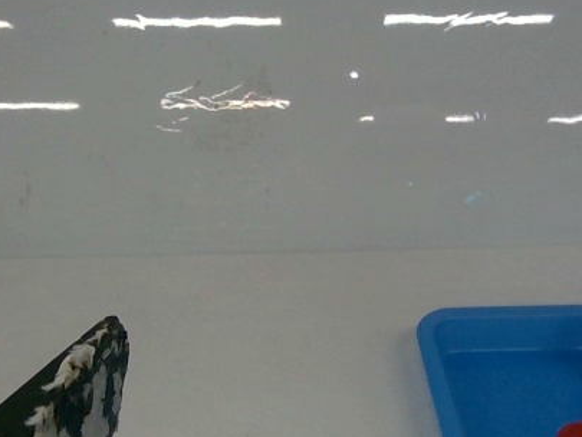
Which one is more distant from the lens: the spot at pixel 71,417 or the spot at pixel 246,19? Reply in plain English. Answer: Farther: the spot at pixel 246,19
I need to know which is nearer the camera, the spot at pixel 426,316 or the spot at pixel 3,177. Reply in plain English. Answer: Should be the spot at pixel 426,316.
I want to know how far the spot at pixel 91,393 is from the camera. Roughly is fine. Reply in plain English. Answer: That's 0.09 m.
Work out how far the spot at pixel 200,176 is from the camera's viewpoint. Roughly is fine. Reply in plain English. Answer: Around 0.65 m.
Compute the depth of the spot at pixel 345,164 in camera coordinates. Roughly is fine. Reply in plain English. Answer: Maybe 0.64 m.
